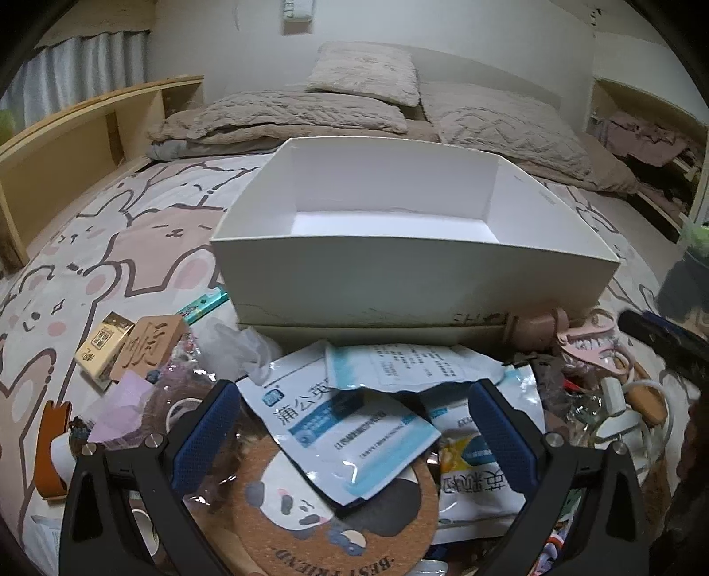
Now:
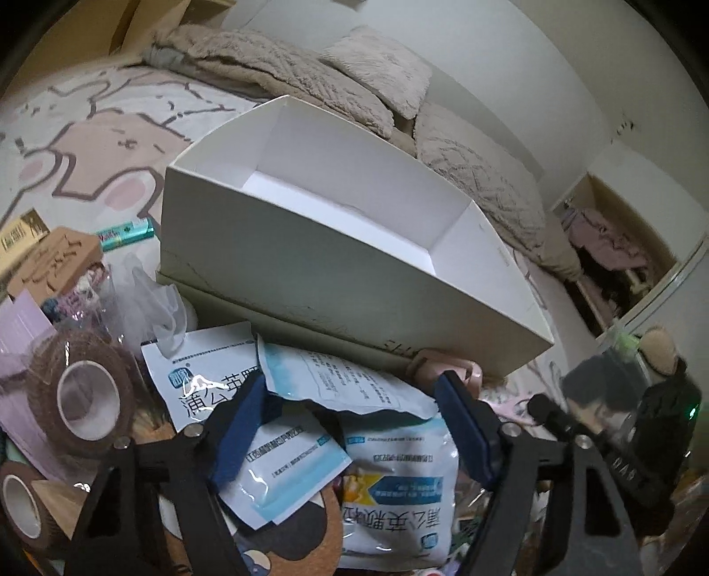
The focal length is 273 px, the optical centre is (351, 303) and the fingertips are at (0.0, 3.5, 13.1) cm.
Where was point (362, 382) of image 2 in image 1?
[427, 361]
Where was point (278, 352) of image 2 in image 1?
[347, 354]
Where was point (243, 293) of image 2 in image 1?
[314, 316]
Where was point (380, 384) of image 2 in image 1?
[446, 359]
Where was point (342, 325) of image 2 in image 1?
[408, 315]
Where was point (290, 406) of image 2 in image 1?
[368, 396]
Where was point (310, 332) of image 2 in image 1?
[383, 329]
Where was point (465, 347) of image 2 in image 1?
[539, 297]
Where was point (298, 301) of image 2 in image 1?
[362, 307]
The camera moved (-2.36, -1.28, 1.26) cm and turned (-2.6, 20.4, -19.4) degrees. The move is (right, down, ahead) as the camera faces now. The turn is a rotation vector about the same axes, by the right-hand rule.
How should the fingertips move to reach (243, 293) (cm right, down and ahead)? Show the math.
In image 1: (314, 316)
Lens distortion: too large to triangulate
Depth ≈ 14.0 cm
Right of the camera ≈ -5.8 cm
Down from the camera ≈ -0.6 cm
From the fingertips = (right, down, depth) - fingertips = (-5.8, -0.6, 14.0) - (0.0, 3.5, 13.1) = (-5.8, -4.1, 0.9) cm
Between the fingers? no
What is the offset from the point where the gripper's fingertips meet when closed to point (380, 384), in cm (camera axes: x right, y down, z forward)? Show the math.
In image 1: (446, 359)
Lens distortion: too large to triangulate
Depth ≈ 14.2 cm
Right of the camera ≈ 1.6 cm
Down from the camera ≈ 4.4 cm
From the fingertips = (right, down, depth) - fingertips = (1.6, 4.4, 14.2) - (0.0, 3.5, 13.1) = (1.6, 0.9, 1.1) cm
Between the fingers? maybe
